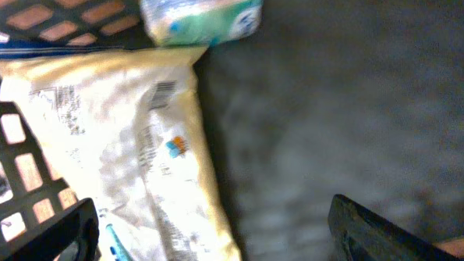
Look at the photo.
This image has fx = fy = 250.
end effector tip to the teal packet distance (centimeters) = 12.4
